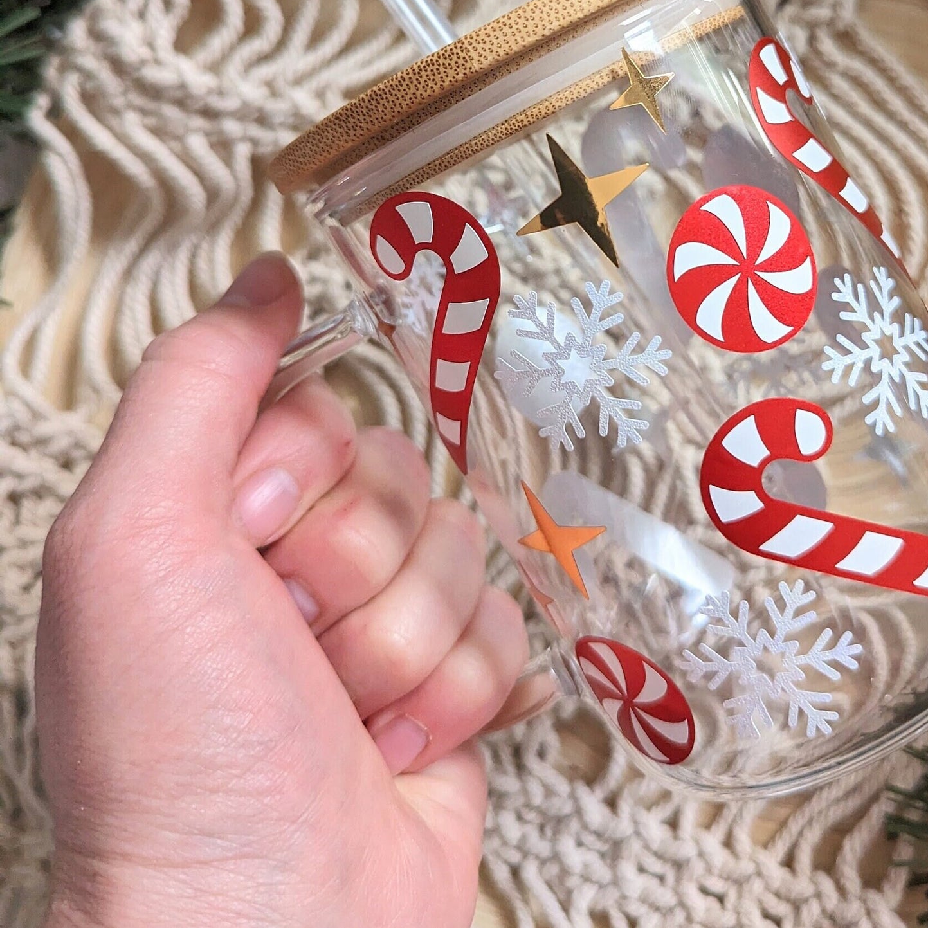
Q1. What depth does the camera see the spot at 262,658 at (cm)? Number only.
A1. 27.5

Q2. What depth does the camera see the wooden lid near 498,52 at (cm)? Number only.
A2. 23.9

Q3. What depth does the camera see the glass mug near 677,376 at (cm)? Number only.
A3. 26.5

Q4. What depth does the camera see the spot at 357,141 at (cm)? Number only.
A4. 24.7

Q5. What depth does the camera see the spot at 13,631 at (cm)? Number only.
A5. 31.6

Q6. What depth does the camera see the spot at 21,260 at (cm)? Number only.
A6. 33.2

